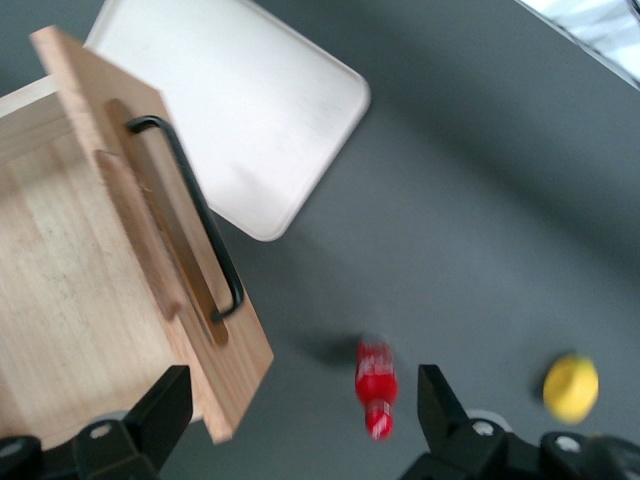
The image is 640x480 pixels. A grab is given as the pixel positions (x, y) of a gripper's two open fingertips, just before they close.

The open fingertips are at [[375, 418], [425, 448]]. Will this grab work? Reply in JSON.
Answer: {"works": false, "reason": "finger_hits_object"}

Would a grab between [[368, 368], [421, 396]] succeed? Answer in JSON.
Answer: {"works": false, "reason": "misses"}

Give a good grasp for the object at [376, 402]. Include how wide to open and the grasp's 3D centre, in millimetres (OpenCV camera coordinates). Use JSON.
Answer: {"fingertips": [[355, 404], [399, 403]], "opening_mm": 47, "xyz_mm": [57, 178, 417]}

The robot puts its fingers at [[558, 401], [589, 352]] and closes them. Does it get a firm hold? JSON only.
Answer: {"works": false, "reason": "finger_hits_object"}

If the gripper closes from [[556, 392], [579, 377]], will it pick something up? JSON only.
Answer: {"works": false, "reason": "too_narrow"}

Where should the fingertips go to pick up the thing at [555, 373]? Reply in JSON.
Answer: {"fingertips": [[540, 403], [596, 366]]}

